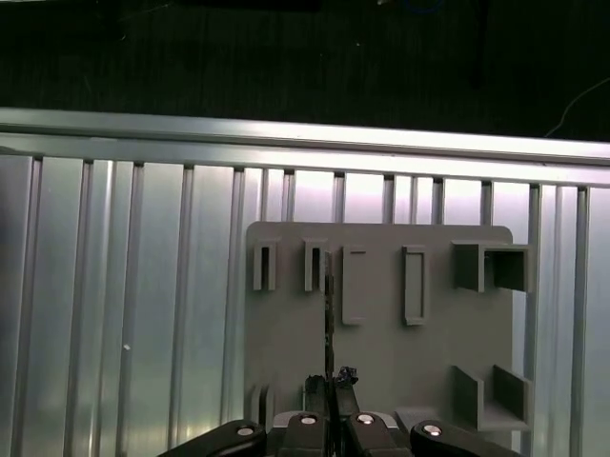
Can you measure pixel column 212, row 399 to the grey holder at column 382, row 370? ~0.134 meters
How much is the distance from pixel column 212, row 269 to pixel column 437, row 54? ~1.105 meters
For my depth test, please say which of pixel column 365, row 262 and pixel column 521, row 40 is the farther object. pixel column 521, row 40
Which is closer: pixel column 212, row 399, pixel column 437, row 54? pixel column 212, row 399
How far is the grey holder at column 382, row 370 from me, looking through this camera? ~0.289 meters
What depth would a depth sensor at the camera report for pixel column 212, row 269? ~0.293 meters
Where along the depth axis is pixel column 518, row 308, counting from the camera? ~0.298 meters
